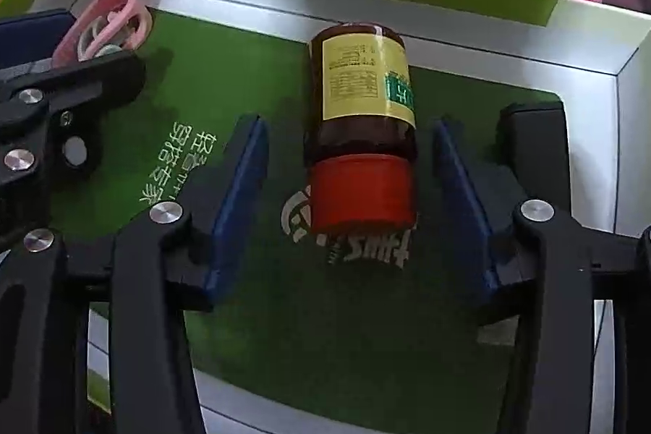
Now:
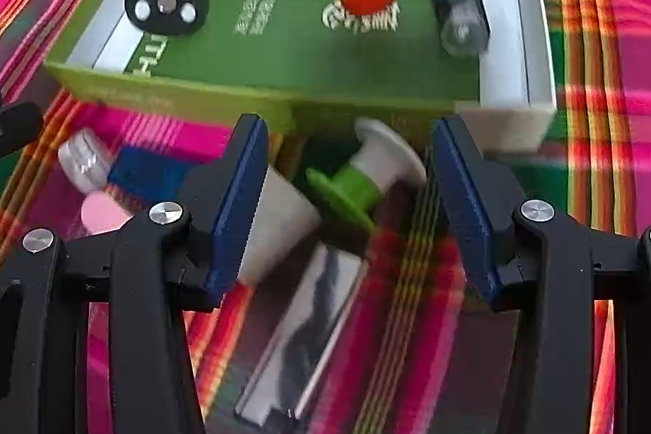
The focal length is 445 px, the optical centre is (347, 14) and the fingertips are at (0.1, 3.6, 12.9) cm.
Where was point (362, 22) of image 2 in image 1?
[346, 245]
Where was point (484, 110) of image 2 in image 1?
out of view
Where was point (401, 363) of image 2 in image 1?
out of view
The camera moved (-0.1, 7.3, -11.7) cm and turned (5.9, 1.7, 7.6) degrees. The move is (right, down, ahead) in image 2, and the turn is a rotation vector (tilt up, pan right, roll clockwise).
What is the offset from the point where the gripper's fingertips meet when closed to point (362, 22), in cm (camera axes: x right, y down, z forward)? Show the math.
Match in image 1: (346, 245)
Lens distortion: significant, but it mostly cancels in the depth
Without the rotation = (346, 245) rotated by (-5.9, -1.7, -7.6) degrees = (368, 305)
Disparity in y = 305 - 22 = 283 px
Pixels from centre = 305 - 14 = 291 px
Depth = (focal length * move down - pixels from centre * move ahead) / disparity = (445 * 7.3 - 291 * (-11.7)) / 283 = (3248.5 - (-3404.7)) / 283 = 6653.2 / 283 = 23.5 cm
Right of the camera = (x - centre x) * depth / focal length = (362 - 347) * 23.5 / 445 = 0.8 cm
Down from the camera = (y - centre y) * depth / focal length = (22 - 14) * 23.5 / 445 = 0.4 cm
Offset = (right, down, depth) - fingertips = (0.8, 0.4, 23.5) - (0.1, 3.6, 12.9) = (0.7, -3.2, 10.6) cm
Would closing now pinch that exact spot? no
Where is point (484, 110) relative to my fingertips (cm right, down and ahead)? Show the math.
Match in image 1: out of view, so can't triangulate
Estimated depth: about 14.8 cm
Right of the camera: about 4.8 cm
Down from the camera: about 3.3 cm
Offset = (right, down, depth) - fingertips = (4.8, 3.3, 14.8) - (0.1, 3.6, 12.9) = (4.7, -0.3, 1.9) cm
Would closing now pinch that exact spot? no
